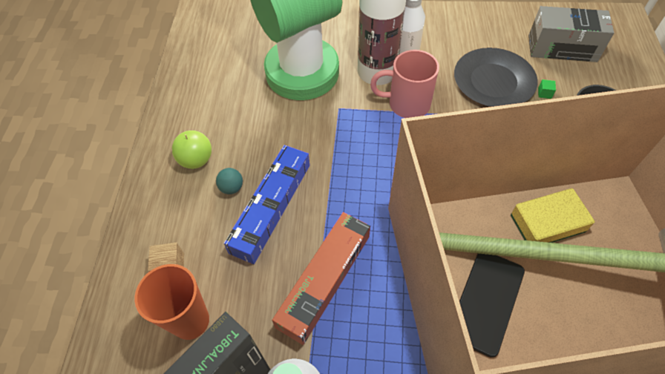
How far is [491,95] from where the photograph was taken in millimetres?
902

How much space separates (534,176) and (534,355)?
10.36 inches

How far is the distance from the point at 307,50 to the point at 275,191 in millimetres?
259

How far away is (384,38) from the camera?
32.81 inches

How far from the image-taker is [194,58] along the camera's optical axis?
97.4cm

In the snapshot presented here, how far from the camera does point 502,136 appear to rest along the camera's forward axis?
65.3 centimetres

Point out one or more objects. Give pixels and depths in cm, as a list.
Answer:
- phone (490, 300): 69.0 cm
- cup (171, 300): 67.6 cm
- cube (546, 89): 88.2 cm
- sponge (552, 217): 72.8 cm

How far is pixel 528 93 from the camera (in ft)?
2.919

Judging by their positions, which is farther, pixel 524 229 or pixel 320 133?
pixel 320 133

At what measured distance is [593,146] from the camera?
0.710 metres

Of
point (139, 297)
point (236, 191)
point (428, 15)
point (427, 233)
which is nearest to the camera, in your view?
point (427, 233)

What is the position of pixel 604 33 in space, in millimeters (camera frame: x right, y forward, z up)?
(487, 888, 276)

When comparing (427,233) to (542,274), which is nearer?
(427,233)

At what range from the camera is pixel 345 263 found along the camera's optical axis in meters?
0.696

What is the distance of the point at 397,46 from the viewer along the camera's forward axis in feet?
2.838

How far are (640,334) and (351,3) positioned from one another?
0.796 meters

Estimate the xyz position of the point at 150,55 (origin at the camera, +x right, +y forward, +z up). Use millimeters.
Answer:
(-792, 2154, 572)

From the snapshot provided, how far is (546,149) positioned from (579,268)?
18.3cm
